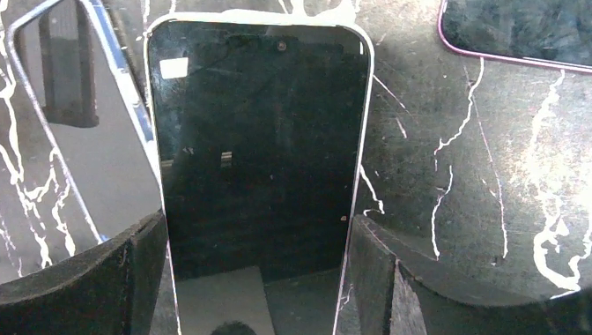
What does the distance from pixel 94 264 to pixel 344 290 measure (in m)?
0.143

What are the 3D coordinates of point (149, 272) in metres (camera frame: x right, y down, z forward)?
(-0.048, 0.034, 0.122)

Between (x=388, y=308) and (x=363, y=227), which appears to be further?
(x=363, y=227)

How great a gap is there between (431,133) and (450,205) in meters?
0.034

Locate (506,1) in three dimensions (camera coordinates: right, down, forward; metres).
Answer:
(0.074, -0.058, 0.139)

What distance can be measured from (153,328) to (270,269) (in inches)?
6.66

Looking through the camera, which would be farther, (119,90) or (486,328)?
(119,90)

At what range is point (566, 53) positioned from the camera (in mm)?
137

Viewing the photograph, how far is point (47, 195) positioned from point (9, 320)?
253 millimetres

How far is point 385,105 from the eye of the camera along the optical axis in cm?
16.9

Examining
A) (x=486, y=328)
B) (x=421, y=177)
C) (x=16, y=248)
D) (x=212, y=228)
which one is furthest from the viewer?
(x=16, y=248)

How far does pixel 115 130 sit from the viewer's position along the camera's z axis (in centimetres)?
21.3

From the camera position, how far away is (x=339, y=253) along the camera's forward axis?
15.2 cm

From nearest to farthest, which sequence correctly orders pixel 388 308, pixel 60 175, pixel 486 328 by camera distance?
1. pixel 486 328
2. pixel 388 308
3. pixel 60 175

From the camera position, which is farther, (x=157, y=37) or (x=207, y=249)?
(x=207, y=249)

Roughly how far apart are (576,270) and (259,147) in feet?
0.465

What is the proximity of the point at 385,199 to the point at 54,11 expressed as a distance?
0.200m

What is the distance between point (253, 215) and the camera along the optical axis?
5.70 inches

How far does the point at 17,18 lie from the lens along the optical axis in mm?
227

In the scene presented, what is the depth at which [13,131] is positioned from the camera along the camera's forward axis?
0.855 feet

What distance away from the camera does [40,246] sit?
0.955 feet

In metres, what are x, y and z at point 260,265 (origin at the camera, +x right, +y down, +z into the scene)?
(-0.015, 0.040, 0.154)

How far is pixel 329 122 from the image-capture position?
131 millimetres
